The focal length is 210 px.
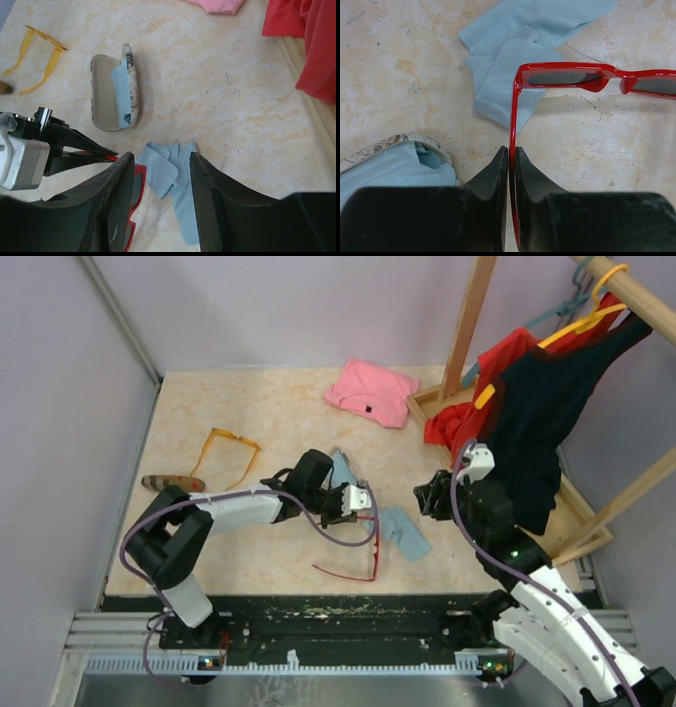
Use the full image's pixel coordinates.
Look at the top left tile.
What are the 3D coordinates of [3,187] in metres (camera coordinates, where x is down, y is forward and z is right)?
(0.049, 0.168, -0.130)

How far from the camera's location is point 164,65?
15.85 inches

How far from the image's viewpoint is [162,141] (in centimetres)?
35.7

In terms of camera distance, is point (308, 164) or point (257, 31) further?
point (257, 31)

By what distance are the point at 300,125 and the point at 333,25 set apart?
187 millimetres

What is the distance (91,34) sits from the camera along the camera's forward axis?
50.7 cm

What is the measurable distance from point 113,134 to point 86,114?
86 mm

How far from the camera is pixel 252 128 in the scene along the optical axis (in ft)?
1.02

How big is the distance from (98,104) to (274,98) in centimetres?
28.4

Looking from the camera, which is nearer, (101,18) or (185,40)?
(185,40)

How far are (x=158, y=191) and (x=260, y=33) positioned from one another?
0.30 m

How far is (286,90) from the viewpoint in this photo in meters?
0.31

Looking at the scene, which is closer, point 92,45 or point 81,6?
point 92,45

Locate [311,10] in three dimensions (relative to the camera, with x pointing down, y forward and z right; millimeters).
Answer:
(-82, 149, 102)

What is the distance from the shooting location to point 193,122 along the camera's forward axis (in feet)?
1.14

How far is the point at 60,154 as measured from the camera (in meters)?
0.25

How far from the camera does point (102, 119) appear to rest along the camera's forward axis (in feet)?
1.20
